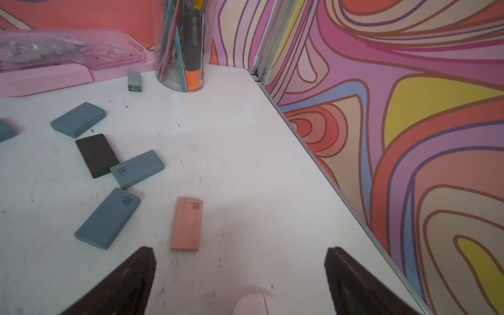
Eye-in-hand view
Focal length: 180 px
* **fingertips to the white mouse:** 9.1 centimeters
